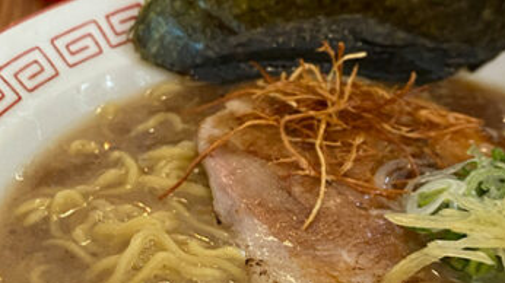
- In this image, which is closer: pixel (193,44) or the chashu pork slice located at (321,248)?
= chashu pork slice located at (321,248)
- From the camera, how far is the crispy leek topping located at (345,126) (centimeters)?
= 29.4
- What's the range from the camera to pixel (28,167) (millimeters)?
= 285
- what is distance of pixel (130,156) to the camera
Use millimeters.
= 294
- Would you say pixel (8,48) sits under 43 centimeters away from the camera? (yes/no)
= Yes
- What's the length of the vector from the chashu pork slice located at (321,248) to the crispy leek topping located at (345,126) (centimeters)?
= 4.1
